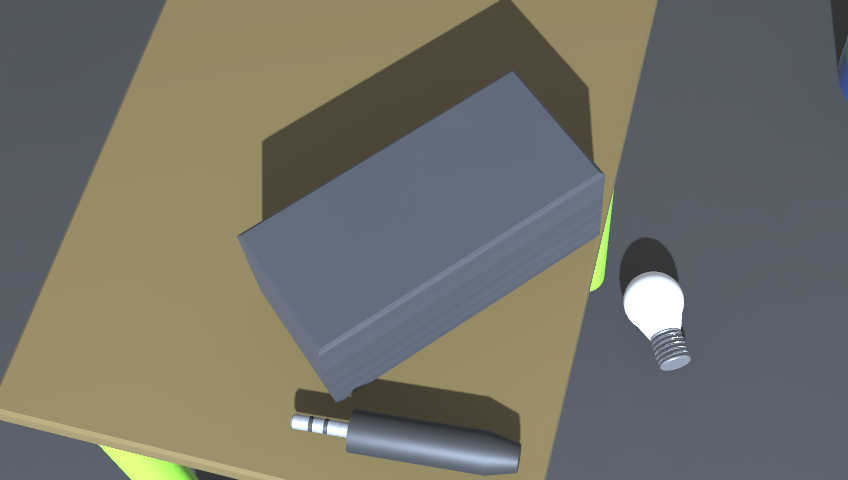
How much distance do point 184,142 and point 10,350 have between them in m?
0.207

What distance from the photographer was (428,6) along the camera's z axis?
358 mm

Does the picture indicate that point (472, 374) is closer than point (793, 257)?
Yes

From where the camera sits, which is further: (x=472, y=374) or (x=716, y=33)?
(x=716, y=33)

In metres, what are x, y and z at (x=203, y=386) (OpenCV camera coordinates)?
(-0.052, 0.035, 0.313)

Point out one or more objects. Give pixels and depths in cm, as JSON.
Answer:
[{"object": "plug", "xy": [420, 442], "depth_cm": 29.2}, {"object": "block", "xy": [425, 233], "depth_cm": 29.1}]

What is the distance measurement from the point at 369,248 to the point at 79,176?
0.946 feet

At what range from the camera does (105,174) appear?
0.341m

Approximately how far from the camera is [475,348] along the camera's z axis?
31.2 cm

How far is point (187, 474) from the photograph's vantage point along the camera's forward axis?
15.90 inches

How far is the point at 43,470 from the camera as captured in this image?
489mm

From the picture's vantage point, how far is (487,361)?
0.310 m

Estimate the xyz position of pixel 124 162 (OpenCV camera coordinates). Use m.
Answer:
(-0.078, -0.020, 0.343)

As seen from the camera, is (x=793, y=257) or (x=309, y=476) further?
(x=793, y=257)

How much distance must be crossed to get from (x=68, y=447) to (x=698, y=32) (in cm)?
30.5

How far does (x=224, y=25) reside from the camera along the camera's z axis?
0.360 m

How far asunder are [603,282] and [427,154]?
220 millimetres

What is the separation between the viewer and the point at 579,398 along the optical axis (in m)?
0.486
